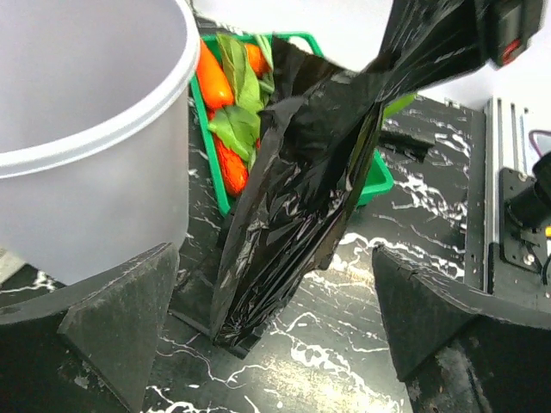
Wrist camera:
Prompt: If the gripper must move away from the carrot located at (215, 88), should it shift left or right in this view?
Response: Right

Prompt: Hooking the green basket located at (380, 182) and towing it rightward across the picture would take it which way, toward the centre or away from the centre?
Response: Away from the centre

